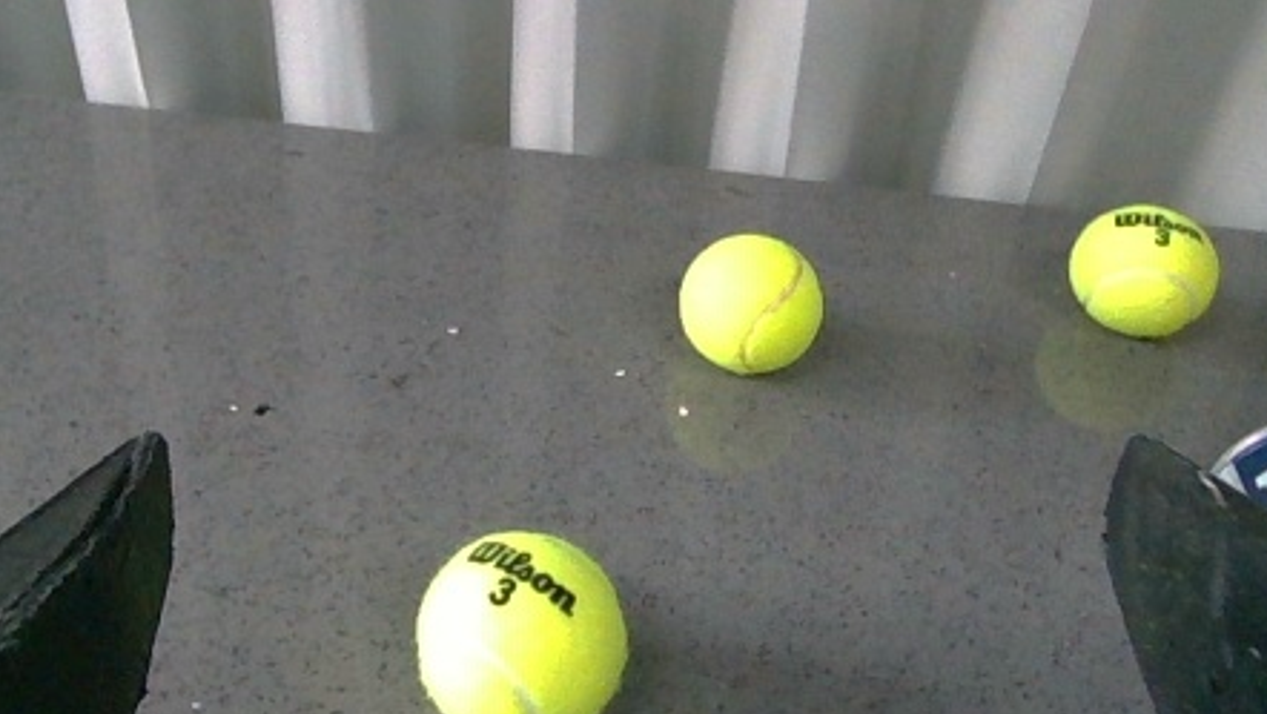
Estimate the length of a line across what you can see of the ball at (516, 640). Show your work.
Actual size ~ 6.7 cm
Endpoints: (417, 640), (626, 640)
Size in the image = 626 - 417 = 209 px
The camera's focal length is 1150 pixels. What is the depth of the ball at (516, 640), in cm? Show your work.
Depth = focal length * actual size / size in the image = 1150 * 6.7 / 209 = 36.9 cm
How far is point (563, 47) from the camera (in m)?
0.713
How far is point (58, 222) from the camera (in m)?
0.653
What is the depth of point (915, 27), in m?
0.680
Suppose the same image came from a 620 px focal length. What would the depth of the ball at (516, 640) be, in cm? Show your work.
Depth = focal length * actual size / size in the image = 620 * 6.7 / 209 = 19.9 cm
